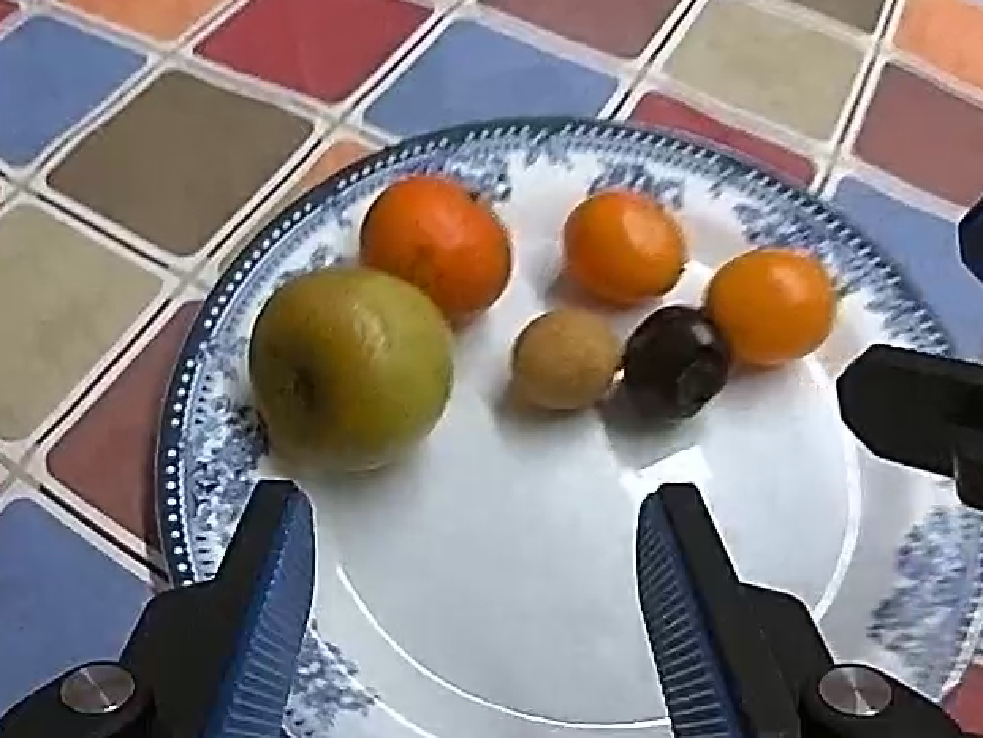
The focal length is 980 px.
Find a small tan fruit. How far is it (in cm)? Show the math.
Position in the image: (565, 358)
Edge pixels: (510, 357), (618, 367)
Span in pixels = sqrt((618 - 510)^2 + (367 - 357)^2) = 108 px
Real span ≈ 2.8 cm
Depth = focal length * real span / span in pixels = 980 * 2.8 / 108 = 25.4 cm
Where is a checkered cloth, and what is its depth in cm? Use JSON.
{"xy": [105, 73], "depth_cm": 32.9}
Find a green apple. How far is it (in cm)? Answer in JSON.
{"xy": [350, 366], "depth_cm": 21.1}
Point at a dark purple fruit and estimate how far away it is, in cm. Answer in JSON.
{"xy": [673, 358], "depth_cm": 23.8}
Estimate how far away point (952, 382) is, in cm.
12.1
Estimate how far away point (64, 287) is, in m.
0.270
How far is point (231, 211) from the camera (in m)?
0.292
